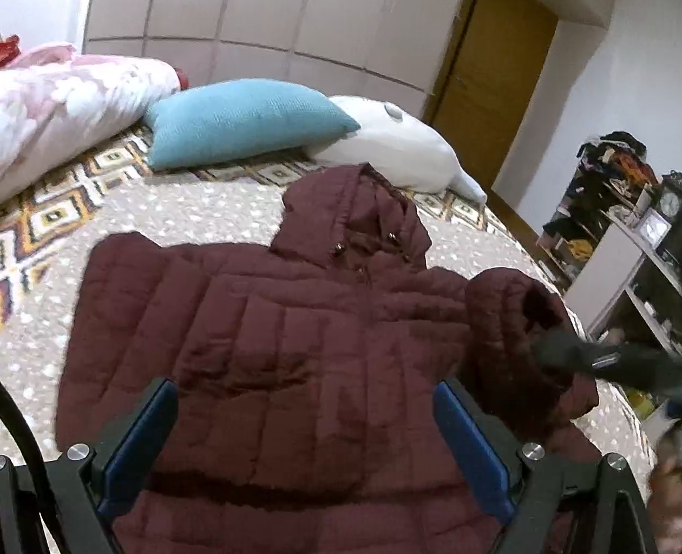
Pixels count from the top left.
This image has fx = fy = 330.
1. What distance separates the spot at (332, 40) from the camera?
~1.519 metres
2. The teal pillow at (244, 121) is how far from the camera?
~0.558 metres
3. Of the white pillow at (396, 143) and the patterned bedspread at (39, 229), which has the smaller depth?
the patterned bedspread
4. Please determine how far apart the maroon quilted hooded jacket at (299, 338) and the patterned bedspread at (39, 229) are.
~0.411 metres
